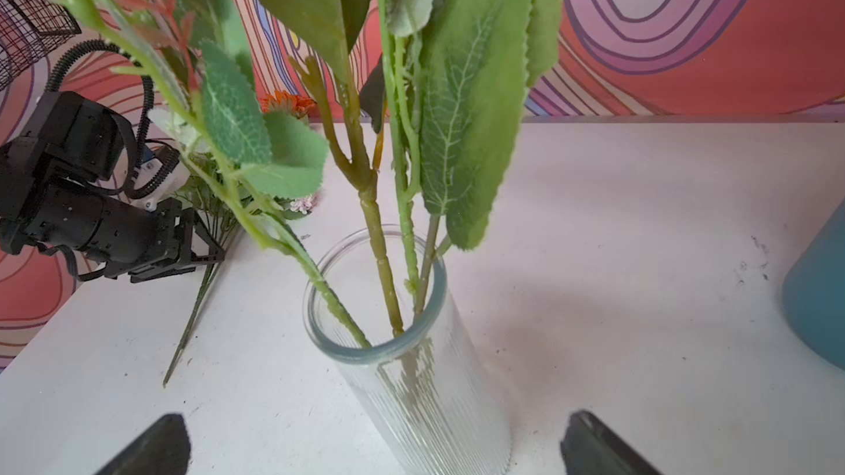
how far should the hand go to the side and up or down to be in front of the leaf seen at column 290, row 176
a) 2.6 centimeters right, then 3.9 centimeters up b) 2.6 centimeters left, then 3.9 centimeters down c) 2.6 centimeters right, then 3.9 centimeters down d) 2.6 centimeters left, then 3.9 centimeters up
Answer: d
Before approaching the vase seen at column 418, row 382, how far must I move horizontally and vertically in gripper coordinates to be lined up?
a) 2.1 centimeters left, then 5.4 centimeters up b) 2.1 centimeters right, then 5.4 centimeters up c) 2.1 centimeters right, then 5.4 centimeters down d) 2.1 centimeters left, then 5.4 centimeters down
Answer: c
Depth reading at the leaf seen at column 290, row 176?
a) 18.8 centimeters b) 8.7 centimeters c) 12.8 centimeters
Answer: c
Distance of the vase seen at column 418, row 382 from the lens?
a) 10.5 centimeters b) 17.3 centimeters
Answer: b
